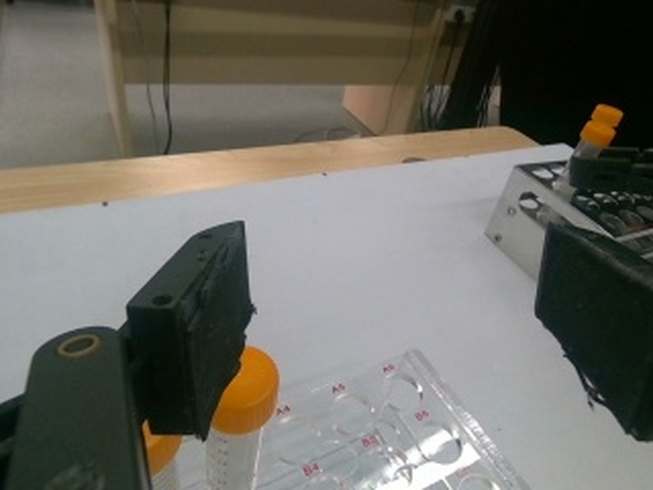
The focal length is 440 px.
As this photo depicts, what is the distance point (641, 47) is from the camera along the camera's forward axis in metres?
1.00

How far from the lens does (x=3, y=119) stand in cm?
179.5

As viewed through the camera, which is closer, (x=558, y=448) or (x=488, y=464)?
(x=488, y=464)

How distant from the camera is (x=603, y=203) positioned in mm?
334

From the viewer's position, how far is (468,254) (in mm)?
381

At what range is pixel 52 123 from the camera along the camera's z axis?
5.998 ft

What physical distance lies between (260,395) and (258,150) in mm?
427

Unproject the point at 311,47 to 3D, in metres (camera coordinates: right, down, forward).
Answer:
(-0.051, -0.686, 1.544)

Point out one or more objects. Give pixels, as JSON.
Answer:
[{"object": "clear tray", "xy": [396, 429]}]

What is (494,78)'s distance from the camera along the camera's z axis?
1492mm

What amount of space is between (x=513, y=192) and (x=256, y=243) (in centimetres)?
21.9

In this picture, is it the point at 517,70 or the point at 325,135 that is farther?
the point at 325,135

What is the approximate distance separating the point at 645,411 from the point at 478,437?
0.11m

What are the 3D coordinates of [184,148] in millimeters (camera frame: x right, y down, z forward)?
(-568, -391, 1813)

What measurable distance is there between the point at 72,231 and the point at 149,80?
48.99 inches

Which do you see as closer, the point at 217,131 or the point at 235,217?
the point at 235,217

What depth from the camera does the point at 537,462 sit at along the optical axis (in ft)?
0.78

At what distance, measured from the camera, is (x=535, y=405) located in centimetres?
26.8
